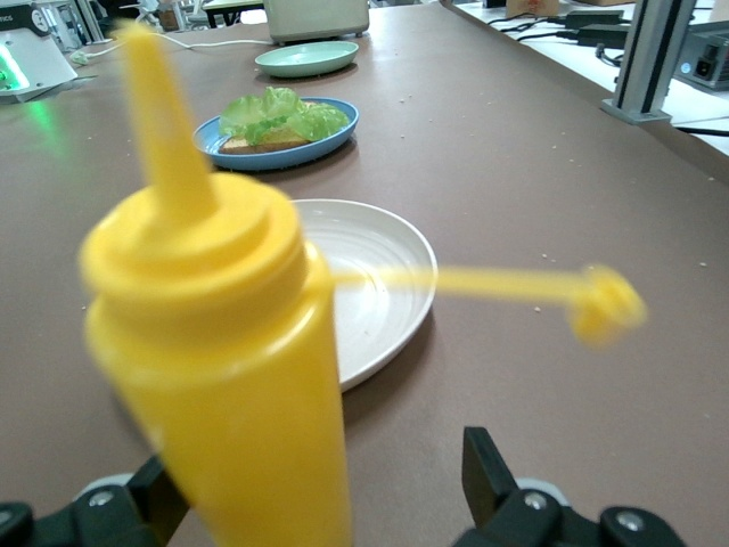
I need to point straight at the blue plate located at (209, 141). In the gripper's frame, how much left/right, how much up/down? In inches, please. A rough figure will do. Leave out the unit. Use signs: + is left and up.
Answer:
(+7, +7)
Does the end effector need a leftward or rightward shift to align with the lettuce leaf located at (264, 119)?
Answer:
left
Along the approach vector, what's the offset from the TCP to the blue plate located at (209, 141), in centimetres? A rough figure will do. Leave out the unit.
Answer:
37
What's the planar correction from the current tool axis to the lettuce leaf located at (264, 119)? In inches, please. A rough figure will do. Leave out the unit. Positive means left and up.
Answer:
(+4, +8)
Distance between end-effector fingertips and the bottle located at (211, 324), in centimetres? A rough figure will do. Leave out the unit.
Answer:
11
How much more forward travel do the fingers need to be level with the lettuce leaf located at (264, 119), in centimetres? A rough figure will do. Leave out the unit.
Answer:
35
